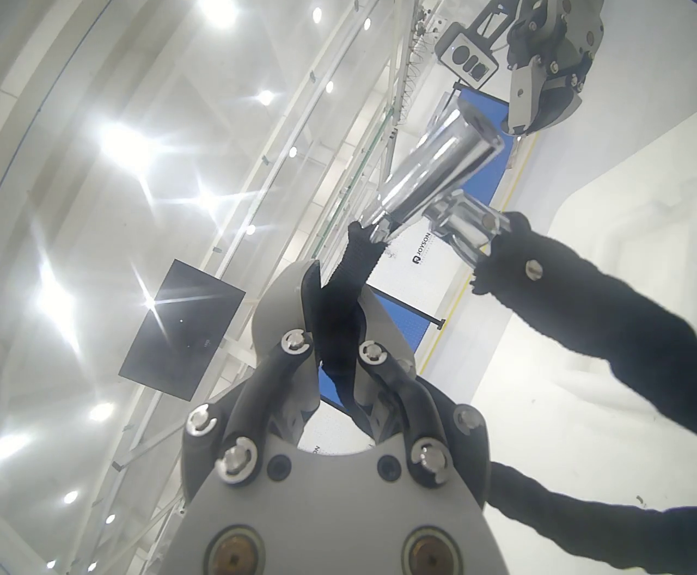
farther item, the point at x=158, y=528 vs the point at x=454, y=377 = point at x=158, y=528
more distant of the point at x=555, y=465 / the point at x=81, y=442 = point at x=81, y=442
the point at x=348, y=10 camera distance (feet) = 13.3
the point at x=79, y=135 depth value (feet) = 8.8
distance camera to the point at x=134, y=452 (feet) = 13.3
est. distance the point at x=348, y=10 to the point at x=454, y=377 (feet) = 18.9
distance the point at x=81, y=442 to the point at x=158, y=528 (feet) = 6.7
